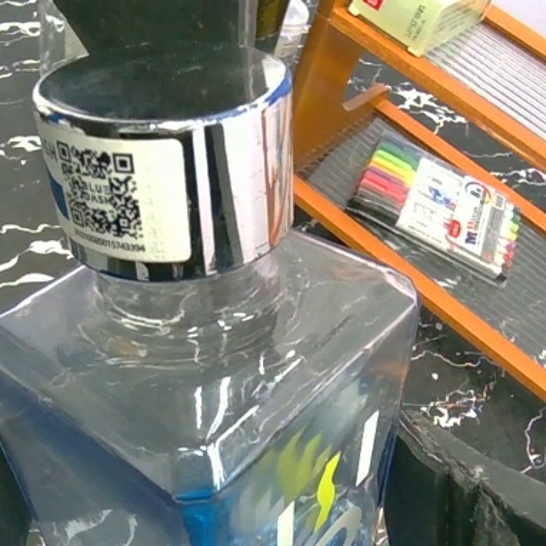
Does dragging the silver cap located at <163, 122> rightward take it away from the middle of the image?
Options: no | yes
no
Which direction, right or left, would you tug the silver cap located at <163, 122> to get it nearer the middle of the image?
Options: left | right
right
